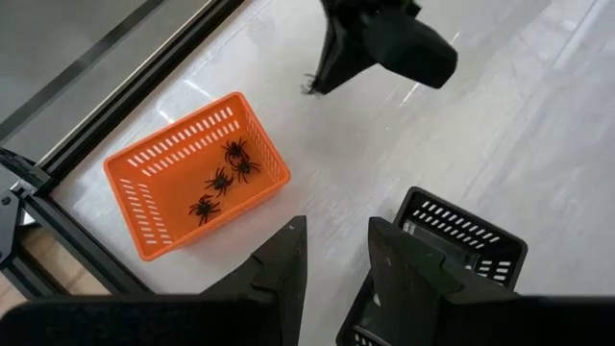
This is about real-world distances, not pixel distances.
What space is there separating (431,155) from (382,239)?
293mm

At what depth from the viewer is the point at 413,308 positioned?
7.0 centimetres

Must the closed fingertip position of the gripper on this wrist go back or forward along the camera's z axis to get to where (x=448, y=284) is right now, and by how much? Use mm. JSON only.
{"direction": "back", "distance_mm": 48}

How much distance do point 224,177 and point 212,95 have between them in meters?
0.11

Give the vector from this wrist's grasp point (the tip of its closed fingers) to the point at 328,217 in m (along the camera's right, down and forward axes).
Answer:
(0.009, 0.026, 0.225)

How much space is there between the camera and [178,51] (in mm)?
389

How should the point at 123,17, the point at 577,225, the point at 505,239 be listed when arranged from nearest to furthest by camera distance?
the point at 505,239, the point at 577,225, the point at 123,17

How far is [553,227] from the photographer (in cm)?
32.3

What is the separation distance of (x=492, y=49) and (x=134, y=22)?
175.2 centimetres

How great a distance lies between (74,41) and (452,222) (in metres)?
1.97

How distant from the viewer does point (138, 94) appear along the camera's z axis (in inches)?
14.92

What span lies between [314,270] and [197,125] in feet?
0.63

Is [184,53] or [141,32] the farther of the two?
[141,32]

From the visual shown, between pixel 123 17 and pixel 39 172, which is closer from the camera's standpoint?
pixel 39 172

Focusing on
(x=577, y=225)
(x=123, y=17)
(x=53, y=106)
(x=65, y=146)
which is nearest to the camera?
(x=577, y=225)

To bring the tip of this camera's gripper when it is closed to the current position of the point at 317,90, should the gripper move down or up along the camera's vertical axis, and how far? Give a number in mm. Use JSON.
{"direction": "up", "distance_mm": 102}

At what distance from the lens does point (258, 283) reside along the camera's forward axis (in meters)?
0.06

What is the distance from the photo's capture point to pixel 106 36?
5.112 ft

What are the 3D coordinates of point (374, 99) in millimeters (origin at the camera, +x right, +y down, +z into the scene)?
(77, -92, 375)

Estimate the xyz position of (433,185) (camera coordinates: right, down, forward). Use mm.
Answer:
(136, 11, 341)

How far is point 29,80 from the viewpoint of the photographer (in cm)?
149.8

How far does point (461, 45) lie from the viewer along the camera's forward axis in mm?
394

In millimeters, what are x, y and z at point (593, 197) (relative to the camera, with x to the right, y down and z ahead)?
(305, 23, 331)

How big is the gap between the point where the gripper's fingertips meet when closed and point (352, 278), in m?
0.23

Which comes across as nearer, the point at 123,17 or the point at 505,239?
the point at 505,239

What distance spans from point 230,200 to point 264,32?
23.0 cm

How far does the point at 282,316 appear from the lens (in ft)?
0.20
